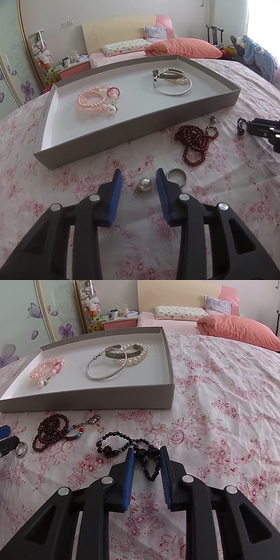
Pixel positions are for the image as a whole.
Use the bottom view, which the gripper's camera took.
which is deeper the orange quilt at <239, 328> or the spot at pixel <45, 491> orange quilt at <239, 328>
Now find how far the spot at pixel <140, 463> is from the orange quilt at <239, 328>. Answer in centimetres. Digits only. 114.5
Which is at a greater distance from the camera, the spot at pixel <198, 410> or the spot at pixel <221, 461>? spot at pixel <198, 410>
